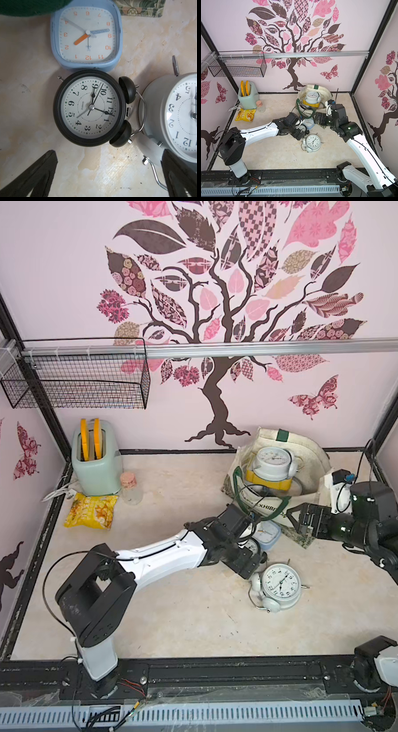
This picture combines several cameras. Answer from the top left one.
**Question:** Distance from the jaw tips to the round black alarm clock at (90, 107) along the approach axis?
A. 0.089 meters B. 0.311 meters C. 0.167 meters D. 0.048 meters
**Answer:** D.

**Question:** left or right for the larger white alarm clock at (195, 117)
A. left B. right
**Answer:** B.

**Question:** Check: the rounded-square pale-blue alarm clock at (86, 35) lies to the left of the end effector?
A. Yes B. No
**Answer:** A.

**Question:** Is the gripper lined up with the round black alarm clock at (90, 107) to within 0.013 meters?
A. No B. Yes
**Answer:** A.

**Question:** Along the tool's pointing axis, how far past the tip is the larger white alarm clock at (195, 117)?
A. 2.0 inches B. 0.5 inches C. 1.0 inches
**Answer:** A.

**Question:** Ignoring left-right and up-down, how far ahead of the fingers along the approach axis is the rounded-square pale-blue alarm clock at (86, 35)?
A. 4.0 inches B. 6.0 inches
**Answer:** A.

